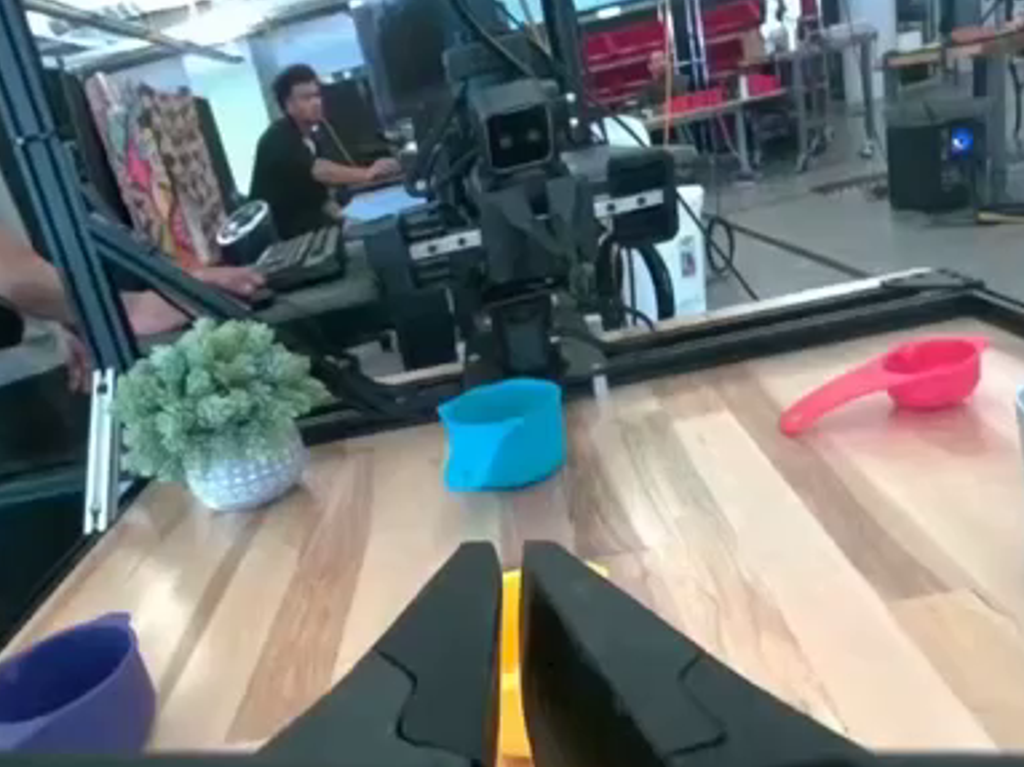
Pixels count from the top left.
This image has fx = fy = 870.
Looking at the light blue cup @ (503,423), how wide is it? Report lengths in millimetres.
79

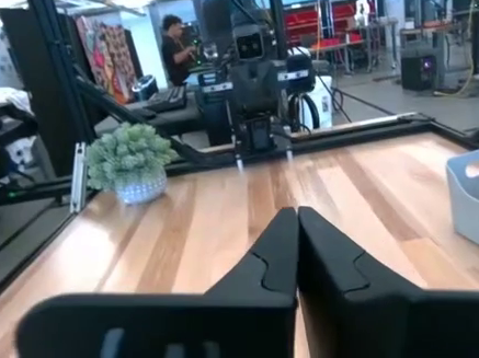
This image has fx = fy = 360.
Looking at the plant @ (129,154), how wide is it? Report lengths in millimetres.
141

